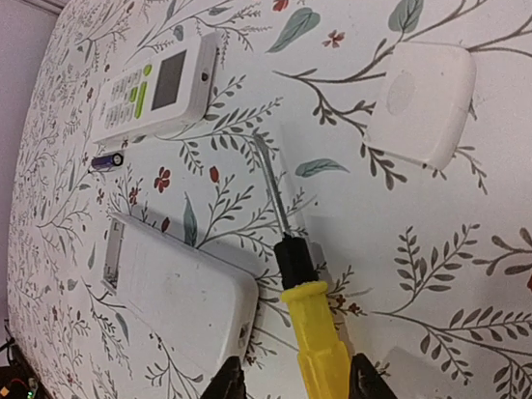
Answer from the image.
**Question:** When packing items in order from the camera's right side to its left side, would the gripper be packed after the green button seen at x=145, y=85? Format: JSON
**Answer:** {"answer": "no"}

**Question:** Suppose the robot spins its wrist half a turn around the camera's viewing axis. Would the green button seen at x=145, y=85 then appear right or left of the screwdriver seen at x=322, y=354? Format: JSON
**Answer:** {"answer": "right"}

**Question:** Using a depth slice that isolates whichever of the screwdriver seen at x=322, y=354 and the green button seen at x=145, y=85 is nearer, would the slice contain the green button seen at x=145, y=85? Format: JSON
**Answer:** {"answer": "no"}

**Question:** Trimming the image upward from its lower edge, which of the green button seen at x=145, y=85 or the screwdriver seen at x=322, y=354 is the last to be trimmed off? Format: JSON
**Answer:** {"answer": "the green button"}

**Question:** Which vertical edge of the picture, left or right, is nearest to the floral-print table cover seen at x=460, y=269? Format: JSON
**Answer:** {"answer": "right"}

